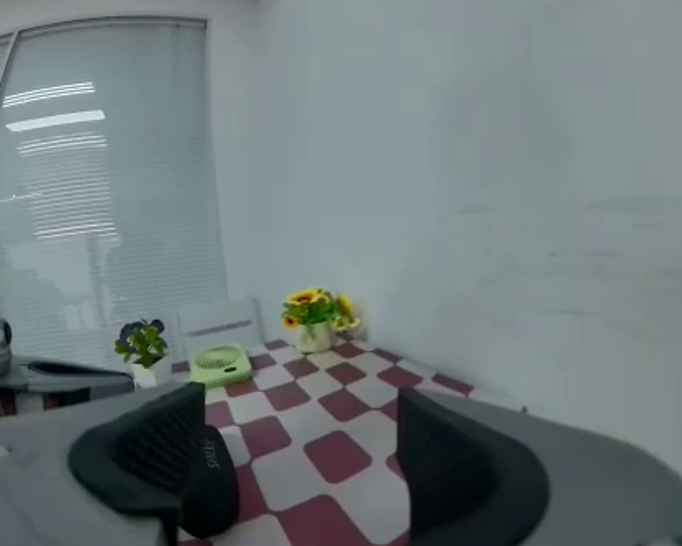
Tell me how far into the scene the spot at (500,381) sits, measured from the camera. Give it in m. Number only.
0.378
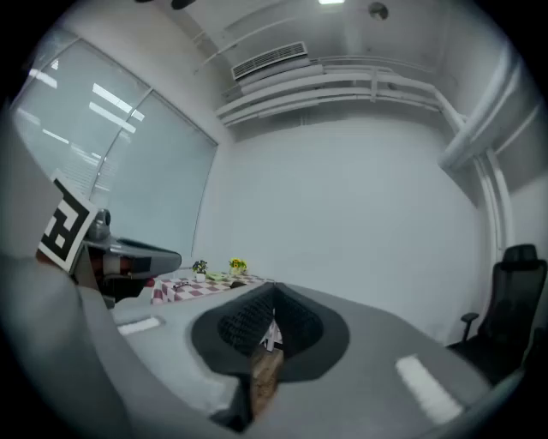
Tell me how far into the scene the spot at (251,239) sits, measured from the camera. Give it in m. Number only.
1.351
